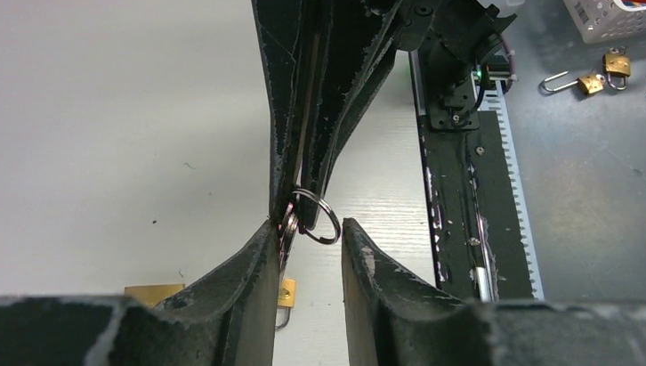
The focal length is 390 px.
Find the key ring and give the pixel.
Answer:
(324, 222)

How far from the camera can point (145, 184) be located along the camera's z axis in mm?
487

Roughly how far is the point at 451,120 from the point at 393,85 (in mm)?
97

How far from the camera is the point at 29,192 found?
0.475 metres

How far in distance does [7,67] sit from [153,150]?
256mm

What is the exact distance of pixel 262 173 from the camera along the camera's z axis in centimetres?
50.2

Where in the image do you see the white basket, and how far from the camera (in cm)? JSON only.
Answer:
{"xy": [595, 15], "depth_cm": 56.5}

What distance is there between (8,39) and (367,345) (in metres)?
0.703

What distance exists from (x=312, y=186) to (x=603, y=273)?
1.706ft

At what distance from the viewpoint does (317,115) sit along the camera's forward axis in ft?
0.366

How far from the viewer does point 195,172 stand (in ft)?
1.629

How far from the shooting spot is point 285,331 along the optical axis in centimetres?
44.4

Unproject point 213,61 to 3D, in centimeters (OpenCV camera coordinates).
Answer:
(-15.8, -17.5, 55.0)

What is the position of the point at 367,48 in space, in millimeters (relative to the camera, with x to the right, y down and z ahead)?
(12, -35, 101)

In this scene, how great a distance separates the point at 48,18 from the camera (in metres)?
0.557

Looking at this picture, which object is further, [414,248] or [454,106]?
[454,106]

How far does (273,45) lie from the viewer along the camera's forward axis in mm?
104

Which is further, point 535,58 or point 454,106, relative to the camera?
point 535,58

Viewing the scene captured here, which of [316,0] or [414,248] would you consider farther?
[414,248]
